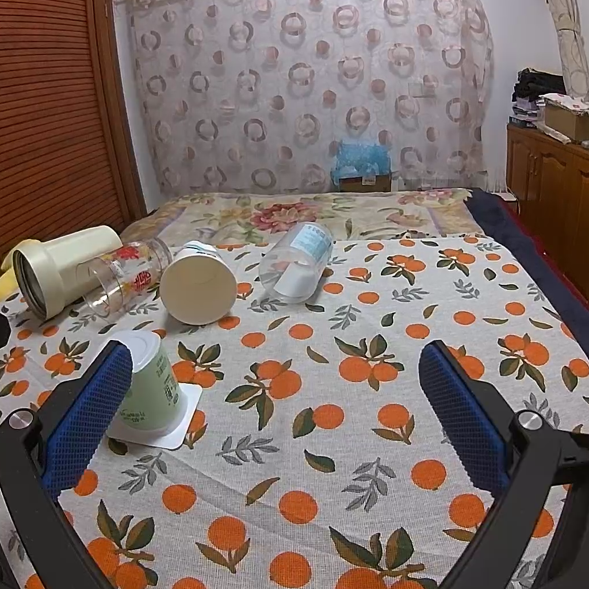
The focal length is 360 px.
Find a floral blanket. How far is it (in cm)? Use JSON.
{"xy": [211, 218], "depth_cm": 140.7}
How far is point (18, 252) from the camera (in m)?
0.343
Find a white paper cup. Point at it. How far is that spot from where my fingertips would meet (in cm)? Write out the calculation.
Where the fingertips would meet: at (278, 344), depth ≈ 12.9 cm
White paper cup: at (198, 283), depth ≈ 31.9 cm
Forward = object depth - fingertip depth = 31.9 - 12.9 = 19.0 cm
Right of the fingertips ≈ -7.1 cm
Down from the fingertips ≈ -0.3 cm
Straight-line distance = √(forward² + right² + down²) = √(19.0² + (-7.1)² + (-0.3)²) = 20.3 cm
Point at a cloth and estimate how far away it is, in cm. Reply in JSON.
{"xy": [317, 456], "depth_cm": 18.7}
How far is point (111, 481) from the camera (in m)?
0.174
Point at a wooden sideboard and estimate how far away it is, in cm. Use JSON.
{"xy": [563, 187], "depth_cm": 127.6}
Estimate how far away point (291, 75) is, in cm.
200.2
